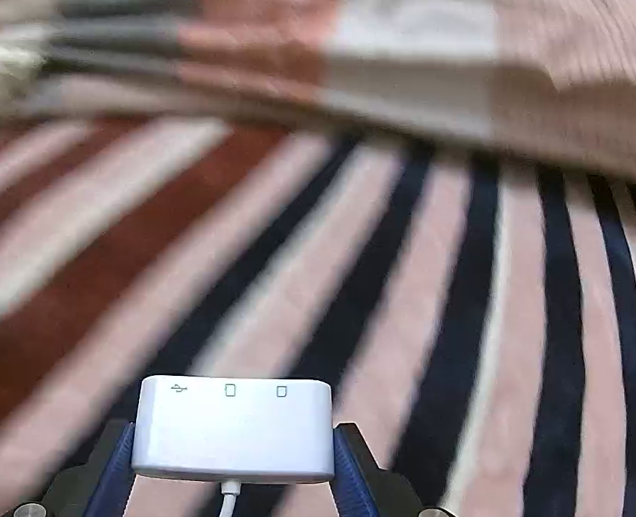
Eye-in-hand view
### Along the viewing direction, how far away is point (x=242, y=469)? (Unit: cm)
9.7

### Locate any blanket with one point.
(x=442, y=288)

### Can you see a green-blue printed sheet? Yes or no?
no

